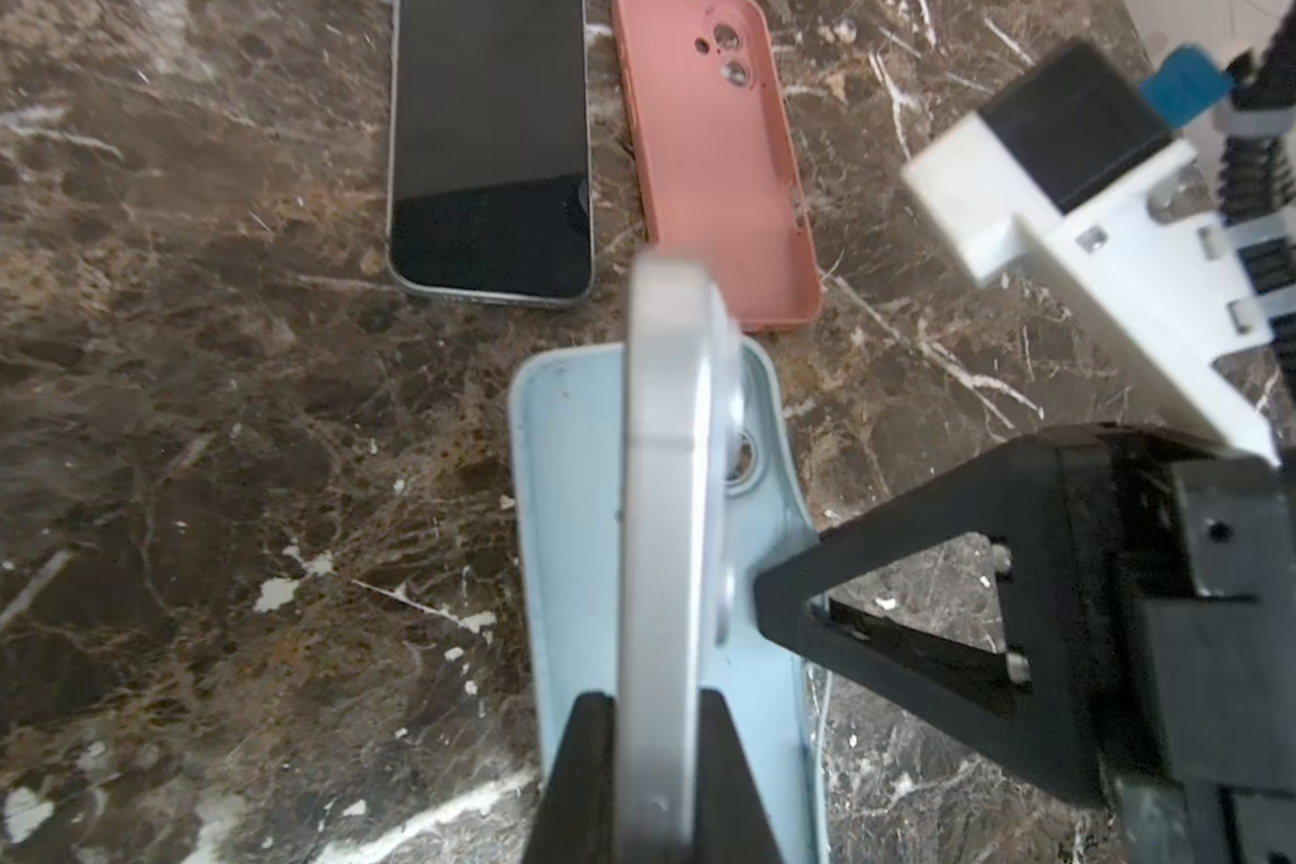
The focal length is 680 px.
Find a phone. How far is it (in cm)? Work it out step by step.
Position in the image: (486, 117)
Opposite edges: (393, 101), (585, 106)
Size in the image = sqrt((585 - 393)^2 + (106 - 101)^2) = 192 px
Physical size: about 7.0 cm
Depth = focal length * physical size / size in the image = 680 * 7.0 / 192 = 24.8 cm
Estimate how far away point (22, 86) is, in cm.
19.4
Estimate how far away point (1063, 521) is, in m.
0.137
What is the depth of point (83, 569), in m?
0.171
